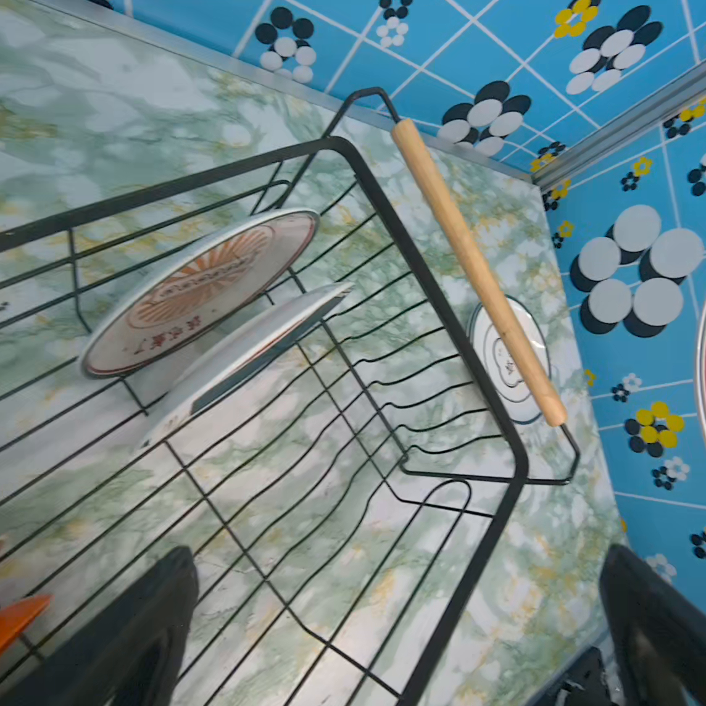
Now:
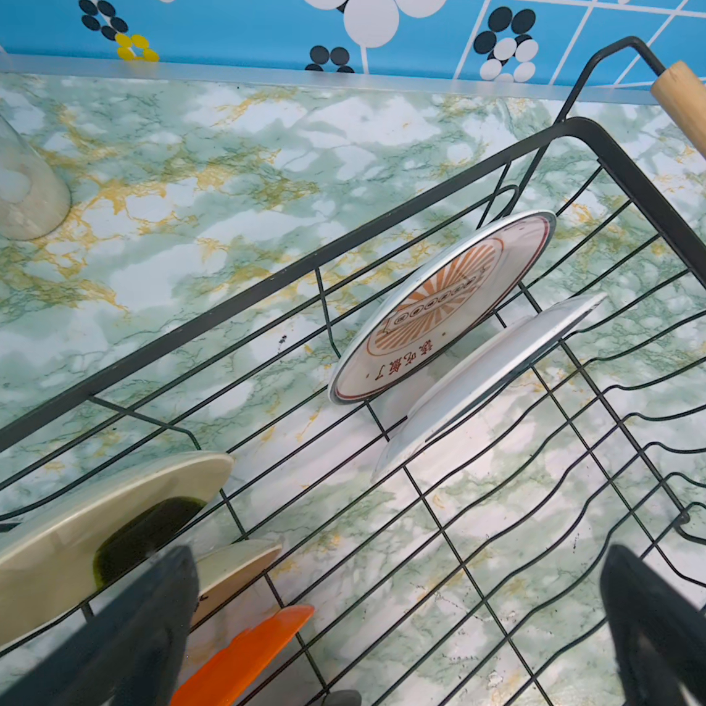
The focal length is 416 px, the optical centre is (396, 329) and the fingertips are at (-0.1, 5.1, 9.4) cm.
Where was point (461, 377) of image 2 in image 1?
[225, 350]
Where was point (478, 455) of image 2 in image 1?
[243, 424]
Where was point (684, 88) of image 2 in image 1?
[409, 138]
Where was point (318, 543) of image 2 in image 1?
[53, 535]
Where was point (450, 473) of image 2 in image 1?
[215, 444]
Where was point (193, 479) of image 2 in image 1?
out of view
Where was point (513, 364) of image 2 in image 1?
[276, 335]
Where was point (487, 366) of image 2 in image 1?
[254, 337]
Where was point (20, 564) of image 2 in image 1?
out of view
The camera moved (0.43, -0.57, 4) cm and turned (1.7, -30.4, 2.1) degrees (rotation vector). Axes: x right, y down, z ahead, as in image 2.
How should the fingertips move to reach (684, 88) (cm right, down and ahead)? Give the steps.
Match in image 1: (409, 138)
Lens distortion: small
Corrected for the turn = (409, 138) rotated by (-1.7, 30.4, -2.1) degrees = (647, 116)
Parallax in x = 647 - 684 = -37 px
Pixels from centre = 647 - 396 = 251 px
Depth = (focal length * move right - pixels from centre * move ahead) / parallax = (416 * 0.43 - 251 * 4) / (-37) = (178.88 - 1004) / (-37) = -825.12 / (-37) = 22.3 cm
Right of the camera ~ 15.4 cm
Down from the camera ~ -12.1 cm
Offset = (right, down, depth) - fingertips = (15.4, -12.1, 22.3) - (-0.1, 5.1, 9.4) = (15.5, -17.2, 12.9) cm
Between the fingers? no
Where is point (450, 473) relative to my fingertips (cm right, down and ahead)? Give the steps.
Match in image 1: (215, 444)
Lens distortion: small
Corrected for the turn = (215, 444) rotated by (-1.7, 30.4, -2.1) degrees = (450, 451)
Parallax in y = 451 - 473 = -22 px
Pixels from centre = 451 - 329 = 122 px
Depth = (focal length * move down - pixels from centre * move ahead) / parallax = (416 * (-0.57) - 122 * 4) / (-22) = (-237.12 - 488) / (-22) = -725.12 / (-22) = 33.0 cm
Right of the camera ~ 4.3 cm
Down from the camera ~ 10.7 cm
Offset = (right, down, depth) - fingertips = (4.3, 10.7, 33.0) - (-0.1, 5.1, 9.4) = (4.4, 5.6, 23.6) cm
Between the fingers? no
